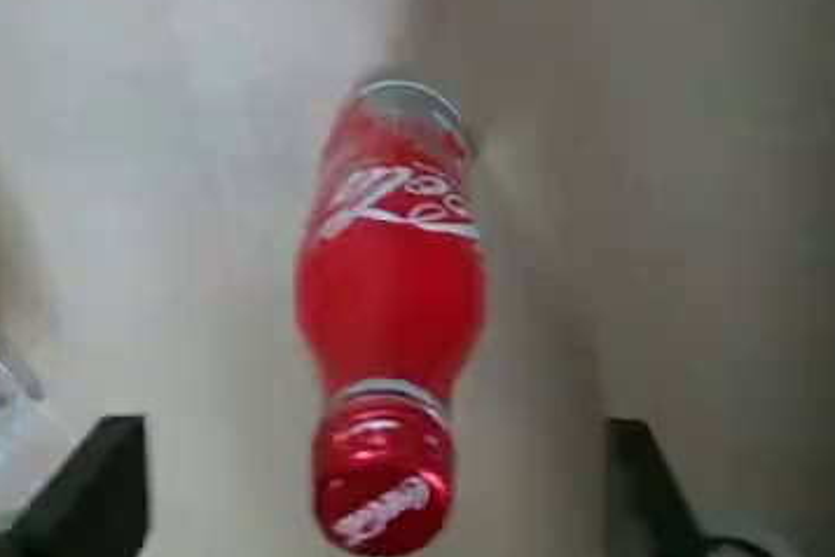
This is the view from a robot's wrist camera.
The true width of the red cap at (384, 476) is 2.7 centimeters.
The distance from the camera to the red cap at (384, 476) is 17.4 centimeters.
